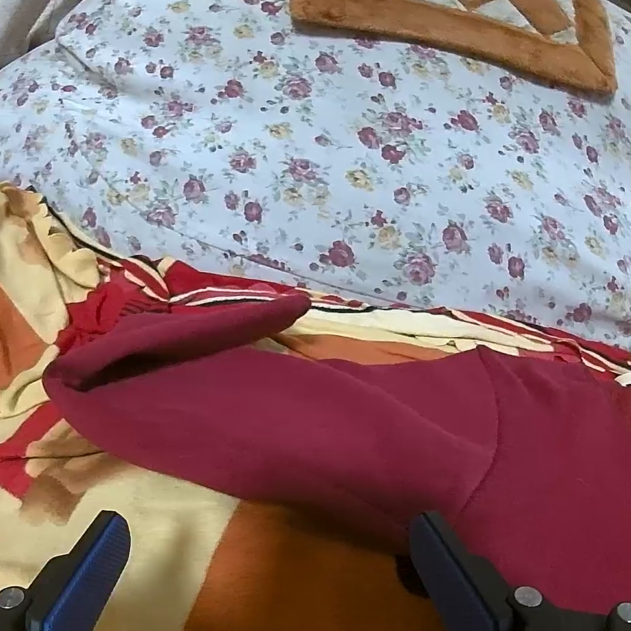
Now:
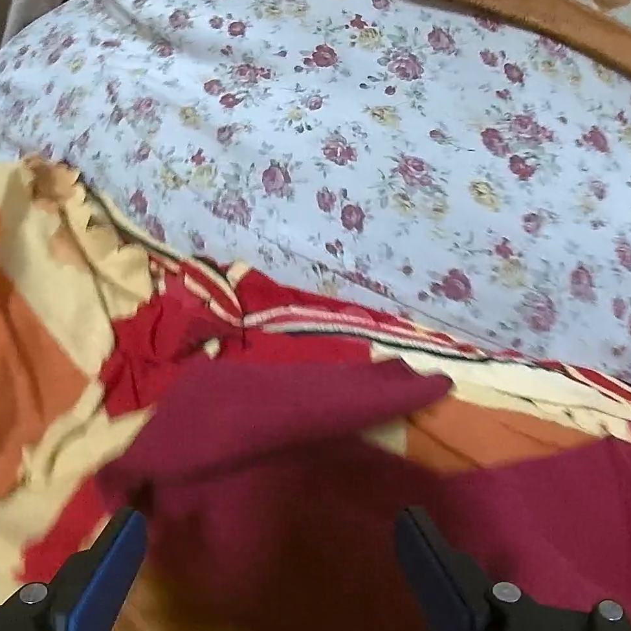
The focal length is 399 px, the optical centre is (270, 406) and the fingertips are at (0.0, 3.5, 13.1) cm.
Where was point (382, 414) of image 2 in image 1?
[249, 332]
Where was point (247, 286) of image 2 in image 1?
[174, 274]
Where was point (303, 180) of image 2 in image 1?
[215, 188]
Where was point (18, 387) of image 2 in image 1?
out of view
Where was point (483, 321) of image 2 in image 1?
[368, 281]
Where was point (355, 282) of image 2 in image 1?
[259, 263]
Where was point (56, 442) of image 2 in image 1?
[20, 386]
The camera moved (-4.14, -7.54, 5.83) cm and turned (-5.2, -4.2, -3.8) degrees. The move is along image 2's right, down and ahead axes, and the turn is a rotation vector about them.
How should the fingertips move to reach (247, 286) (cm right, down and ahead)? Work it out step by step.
Match in image 1: (174, 274)
Lens distortion: too large to triangulate
Depth by eye ≈ 31.5 cm
Right of the camera ≈ -1.9 cm
Down from the camera ≈ -9.8 cm
From the fingertips = (right, down, depth) − fingertips = (-1.9, -9.8, 31.5) − (0.0, 3.5, 13.1) = (-1.9, -13.3, 18.4) cm
Between the fingers? no
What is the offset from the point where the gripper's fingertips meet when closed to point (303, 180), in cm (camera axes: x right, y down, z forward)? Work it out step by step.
Match in image 1: (215, 188)
Lens distortion: too large to triangulate
Depth by eye ≈ 28.2 cm
Right of the camera ≈ 2.7 cm
Down from the camera ≈ -18.0 cm
From the fingertips = (right, down, depth) − fingertips = (2.7, -18.0, 28.2) − (0.0, 3.5, 13.1) = (2.7, -21.5, 15.1) cm
Between the fingers? no
